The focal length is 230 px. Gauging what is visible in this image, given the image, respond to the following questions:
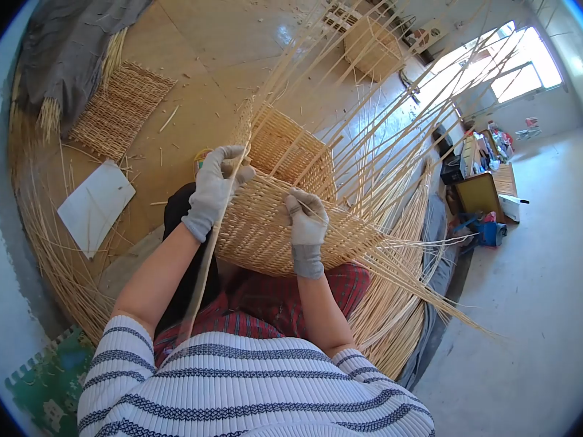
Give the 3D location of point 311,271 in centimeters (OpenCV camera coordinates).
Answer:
(3.7, 9.8, 40.9)

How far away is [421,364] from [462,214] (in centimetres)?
164.8

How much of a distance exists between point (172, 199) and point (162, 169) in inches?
18.47

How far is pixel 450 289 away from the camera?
1633 mm

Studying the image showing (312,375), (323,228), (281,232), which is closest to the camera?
(312,375)

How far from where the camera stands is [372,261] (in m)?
0.589

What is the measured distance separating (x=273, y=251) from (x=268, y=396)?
435mm

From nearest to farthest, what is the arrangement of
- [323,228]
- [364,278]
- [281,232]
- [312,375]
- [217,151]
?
[312,375] → [217,151] → [323,228] → [281,232] → [364,278]

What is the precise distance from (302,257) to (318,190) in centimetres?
49.9

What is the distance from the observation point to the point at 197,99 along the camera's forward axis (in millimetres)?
898

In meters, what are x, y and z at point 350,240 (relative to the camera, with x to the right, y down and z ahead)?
(0.153, 0.057, 0.571)

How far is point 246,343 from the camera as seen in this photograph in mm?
269

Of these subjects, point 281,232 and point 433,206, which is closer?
point 281,232

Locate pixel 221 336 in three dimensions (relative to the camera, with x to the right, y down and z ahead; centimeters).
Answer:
(-9.6, 16.0, 26.4)

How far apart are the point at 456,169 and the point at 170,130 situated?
234.4 cm

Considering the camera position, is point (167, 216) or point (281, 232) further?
point (281, 232)

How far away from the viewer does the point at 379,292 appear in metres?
1.065

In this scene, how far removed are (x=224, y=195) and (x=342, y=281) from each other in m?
0.399

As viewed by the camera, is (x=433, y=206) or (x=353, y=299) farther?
(x=433, y=206)

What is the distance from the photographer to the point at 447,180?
190.9 centimetres

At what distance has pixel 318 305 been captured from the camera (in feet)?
1.322

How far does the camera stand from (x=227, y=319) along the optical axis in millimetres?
449

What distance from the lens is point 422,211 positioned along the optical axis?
1.438 metres
